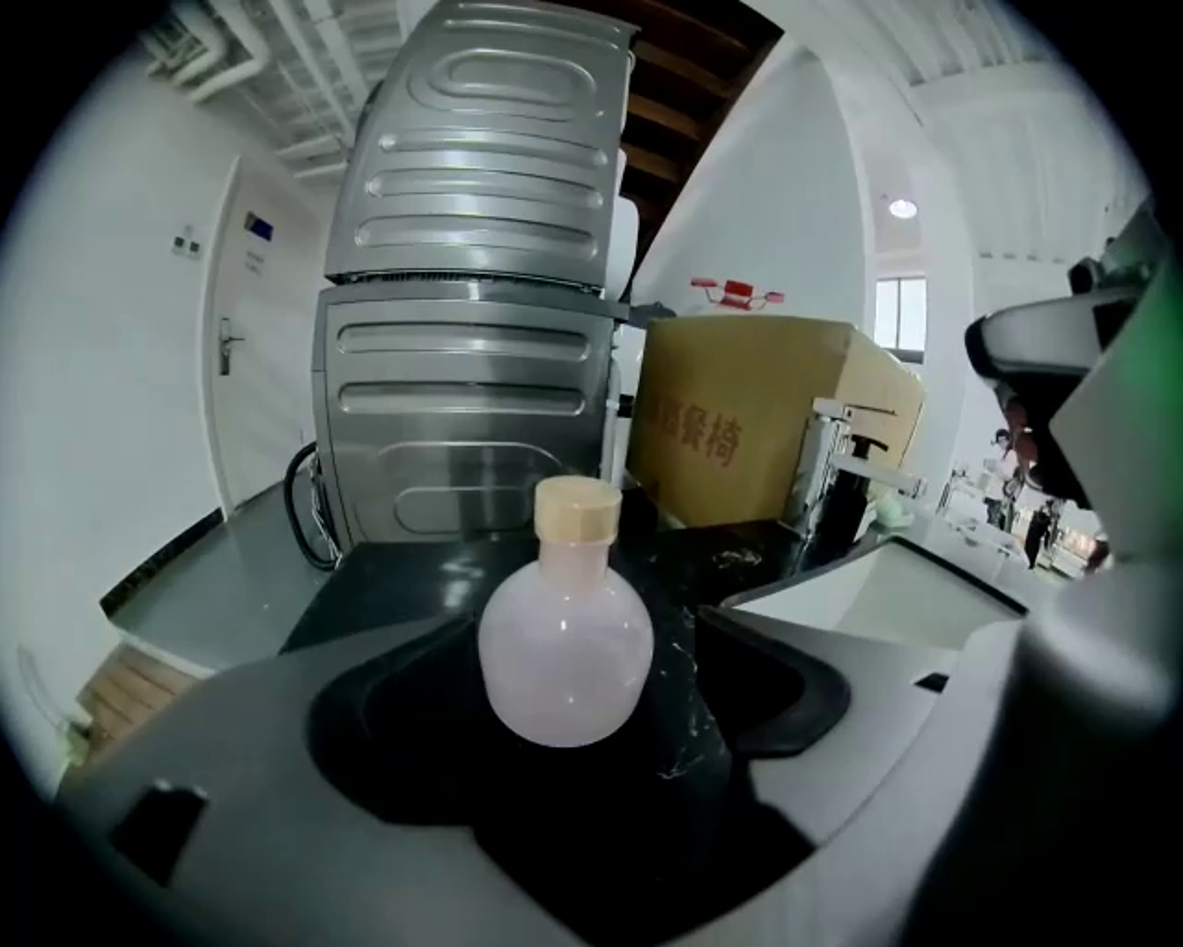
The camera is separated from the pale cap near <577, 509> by 9.6 cm.
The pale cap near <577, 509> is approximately 3.1 cm in width.
